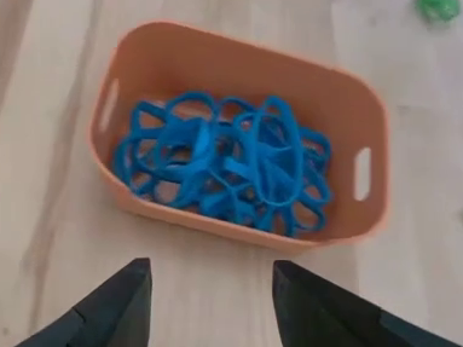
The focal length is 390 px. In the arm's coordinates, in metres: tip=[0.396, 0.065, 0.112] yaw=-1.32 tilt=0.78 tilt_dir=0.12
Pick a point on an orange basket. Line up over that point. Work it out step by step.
Orange basket: at (173, 59)
Spot straight below the gripper: (167, 328)
Offset right in the image ≈ -0.004 m
Offset up in the image ≈ 0.147 m
Image right, in the arm's axes = (cos(yaw), sin(yaw)) = (cos(-1.32), sin(-1.32)) = (0.248, -0.969)
Image up, in the arm's axes = (-sin(yaw), cos(yaw)) = (0.969, 0.248)
Move = offset right · image right + offset up · image up = -0.004 · (0.248, -0.969) + 0.147 · (0.969, 0.248) = (0.141, 0.040) m
Goal = tip + move = (0.396, 0.065) + (0.141, 0.040) = (0.537, 0.105) m
Length of the move = √(0.141² + 0.040²) = 0.147 m
Already lined up (within 0.02 m)? 0.147 ≥ 0.02, so no
